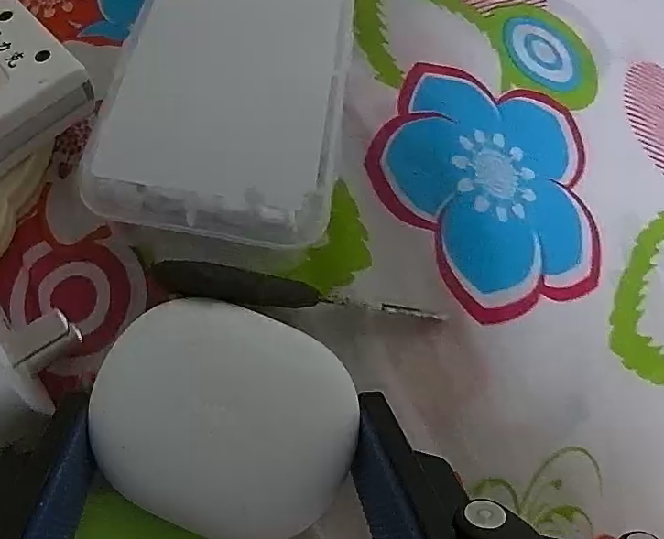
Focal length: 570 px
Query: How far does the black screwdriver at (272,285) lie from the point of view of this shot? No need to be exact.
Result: Maybe 5 inches.
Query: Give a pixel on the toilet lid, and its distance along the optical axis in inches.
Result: No toilet lid in view, so I can't say.
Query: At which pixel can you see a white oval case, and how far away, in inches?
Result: (223,429), 4 inches
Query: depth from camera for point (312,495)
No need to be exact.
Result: It's 4 inches away.
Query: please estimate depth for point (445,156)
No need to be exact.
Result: Approximately 7 inches.
